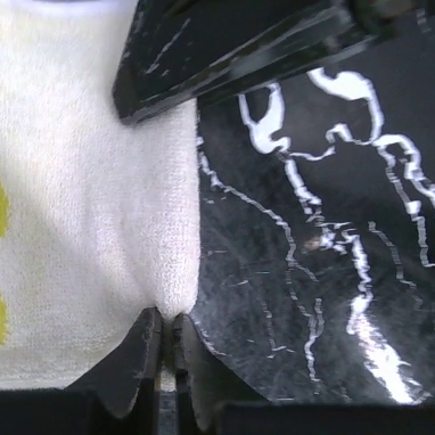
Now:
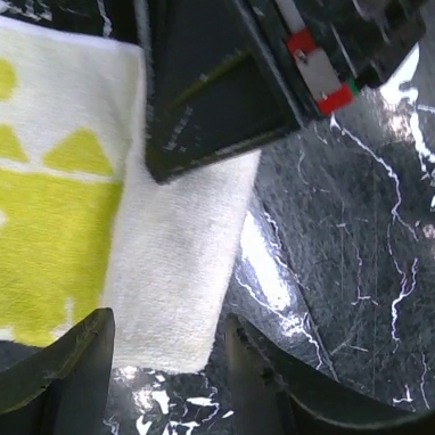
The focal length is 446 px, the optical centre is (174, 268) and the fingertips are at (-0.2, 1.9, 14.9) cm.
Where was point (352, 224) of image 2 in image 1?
[254, 279]
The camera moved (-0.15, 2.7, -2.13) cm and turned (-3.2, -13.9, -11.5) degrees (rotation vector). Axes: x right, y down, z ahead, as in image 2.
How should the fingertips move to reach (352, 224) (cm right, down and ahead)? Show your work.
Same point in image 1: (254, 279)
Lens distortion: small
With the camera's turn undone = (254, 279) rotated by (3.2, 13.9, 11.5) degrees = (371, 282)
Parallax in y = 282 - 224 = 58 px
Pixels from centre = 282 - 268 = 14 px
Depth = (focal length × move down - pixels from centre × move ahead) / parallax = (446 × 2.7 - 14 × (-2.13)) / 58 = (1204.2 - (-29.82)) / 58 = 1234.02 / 58 = 21.3 cm
Right of the camera = (x - centre x) × depth / focal length = (352 - 174) × 21.3 / 446 = 8.5 cm
Down from the camera = (y - centre y) × depth / focal length = (224 - 268) × 21.3 / 446 = -2.1 cm
From the fingertips = (right, down, depth) - fingertips = (8.5, -2.1, 21.3) - (-0.2, 1.9, 14.9) = (8.7, -4.0, 6.4) cm
Would closing now pinch that exact spot? no
